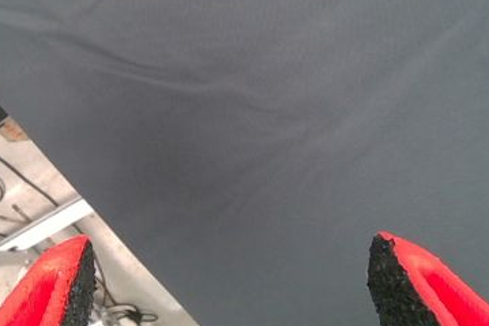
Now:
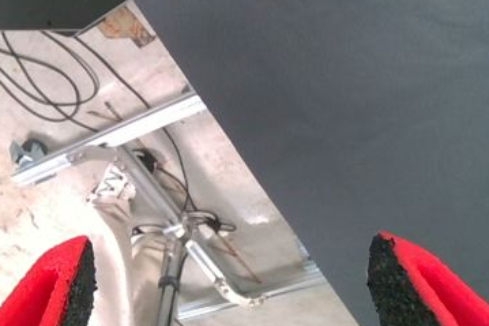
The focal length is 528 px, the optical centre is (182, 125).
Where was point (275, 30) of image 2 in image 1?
[130, 128]
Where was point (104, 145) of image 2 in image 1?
[14, 249]
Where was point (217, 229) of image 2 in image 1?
[138, 321]
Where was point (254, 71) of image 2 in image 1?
[117, 163]
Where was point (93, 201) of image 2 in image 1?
hidden
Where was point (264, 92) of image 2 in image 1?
[129, 179]
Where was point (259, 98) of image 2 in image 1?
[126, 185]
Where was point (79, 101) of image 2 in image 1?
out of view
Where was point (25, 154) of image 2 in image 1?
out of view
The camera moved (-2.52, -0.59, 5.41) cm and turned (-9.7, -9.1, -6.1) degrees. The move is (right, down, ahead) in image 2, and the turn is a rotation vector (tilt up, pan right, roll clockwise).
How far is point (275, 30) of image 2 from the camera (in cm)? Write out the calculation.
In image 1: (130, 128)
Lens distortion: small
With the camera's turn undone = (130, 128) rotated by (9.7, 9.1, 6.1) degrees = (219, 37)
Disparity in x = 219 - 275 = -56 px
Pixels from centre = 219 - 182 = 37 px
Depth = (focal length * move right - pixels from centre * move ahead) / disparity = (528 * (-2.52) - 37 * 5.41) / (-56) = (-1330.56 - 200.17) / (-56) = -1530.73 / (-56) = 27.3 cm
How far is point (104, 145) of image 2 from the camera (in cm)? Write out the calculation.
In image 1: (14, 249)
Lens distortion: small
With the camera's turn undone = (14, 249) rotated by (9.7, 9.1, 6.1) degrees = (98, 142)
Disparity in x = 98 - 104 = -6 px, too small to triangulate
Estimated depth ~ 144.4 cm
